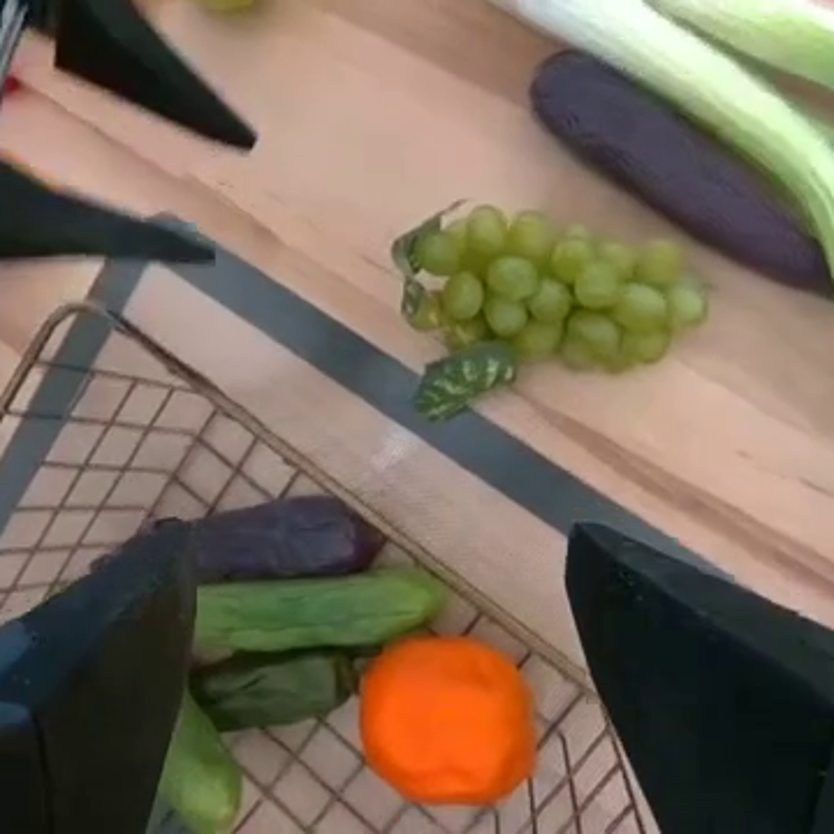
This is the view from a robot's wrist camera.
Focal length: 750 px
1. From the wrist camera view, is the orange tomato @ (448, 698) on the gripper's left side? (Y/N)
N.
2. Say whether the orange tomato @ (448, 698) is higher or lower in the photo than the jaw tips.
Lower.
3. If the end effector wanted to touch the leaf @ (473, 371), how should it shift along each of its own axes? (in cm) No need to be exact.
Right by 5 centimeters, then down by 4 centimeters, then forward by 21 centimeters.
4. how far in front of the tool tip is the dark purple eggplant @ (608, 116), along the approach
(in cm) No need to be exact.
Approximately 25 centimeters.
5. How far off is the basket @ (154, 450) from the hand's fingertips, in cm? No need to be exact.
Approximately 33 centimeters.
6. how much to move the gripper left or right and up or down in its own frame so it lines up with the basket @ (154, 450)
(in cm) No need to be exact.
Left by 11 centimeters, then down by 10 centimeters.
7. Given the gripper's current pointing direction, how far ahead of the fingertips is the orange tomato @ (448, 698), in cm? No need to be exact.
Approximately 15 centimeters.
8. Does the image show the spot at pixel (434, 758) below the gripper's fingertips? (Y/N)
Y.
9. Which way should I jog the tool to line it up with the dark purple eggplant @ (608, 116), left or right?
Right.
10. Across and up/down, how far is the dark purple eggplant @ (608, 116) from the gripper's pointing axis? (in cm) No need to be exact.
Right by 11 centimeters, then up by 7 centimeters.
